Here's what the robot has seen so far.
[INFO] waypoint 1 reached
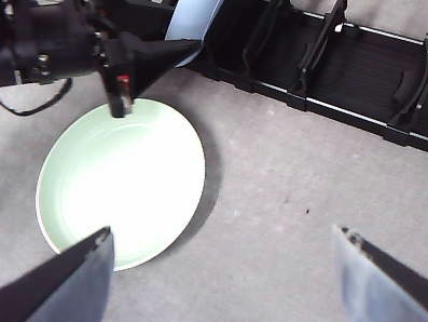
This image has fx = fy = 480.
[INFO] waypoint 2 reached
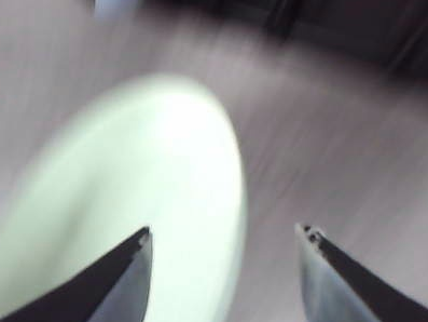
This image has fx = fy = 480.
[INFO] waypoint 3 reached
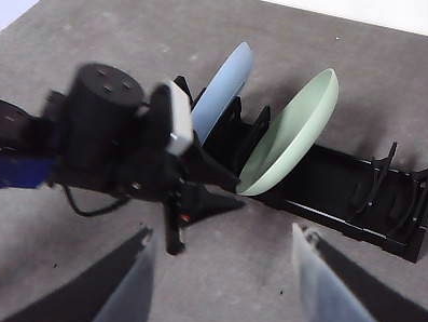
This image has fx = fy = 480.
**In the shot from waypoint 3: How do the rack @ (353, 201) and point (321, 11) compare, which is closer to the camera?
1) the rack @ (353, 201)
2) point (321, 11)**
1

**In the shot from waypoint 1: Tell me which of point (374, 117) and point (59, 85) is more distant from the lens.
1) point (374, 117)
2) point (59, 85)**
2

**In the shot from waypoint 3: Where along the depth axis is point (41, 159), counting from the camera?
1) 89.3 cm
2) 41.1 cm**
2

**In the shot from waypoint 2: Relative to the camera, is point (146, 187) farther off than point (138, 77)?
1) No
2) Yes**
1

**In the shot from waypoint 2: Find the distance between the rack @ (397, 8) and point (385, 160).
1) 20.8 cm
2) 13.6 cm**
2

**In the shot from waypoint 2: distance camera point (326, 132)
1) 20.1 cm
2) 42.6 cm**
2

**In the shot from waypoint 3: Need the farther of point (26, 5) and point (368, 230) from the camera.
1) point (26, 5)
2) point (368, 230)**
1

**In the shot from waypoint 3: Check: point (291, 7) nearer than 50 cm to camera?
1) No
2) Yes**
1

